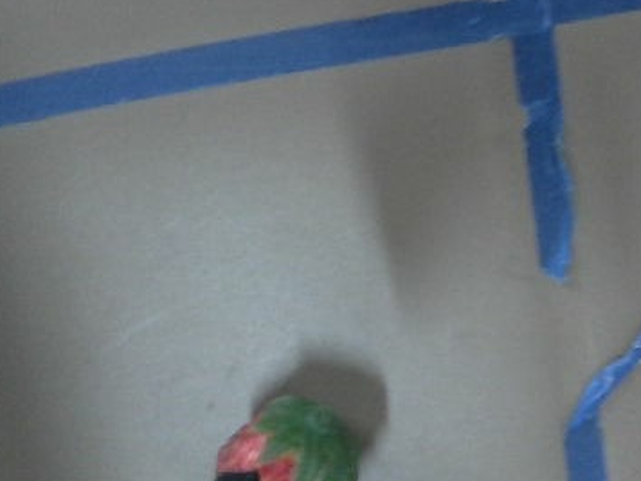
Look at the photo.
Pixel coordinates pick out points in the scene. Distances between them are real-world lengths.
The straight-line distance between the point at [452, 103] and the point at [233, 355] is 82 mm.
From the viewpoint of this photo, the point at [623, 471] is 201 mm away.
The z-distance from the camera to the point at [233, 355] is 212 mm.
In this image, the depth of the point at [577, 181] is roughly 187 mm.
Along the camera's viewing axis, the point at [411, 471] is 211 mm out.
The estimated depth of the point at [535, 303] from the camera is 196 mm.
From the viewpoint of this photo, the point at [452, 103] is 188 mm away.
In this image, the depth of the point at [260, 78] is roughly 195 mm.
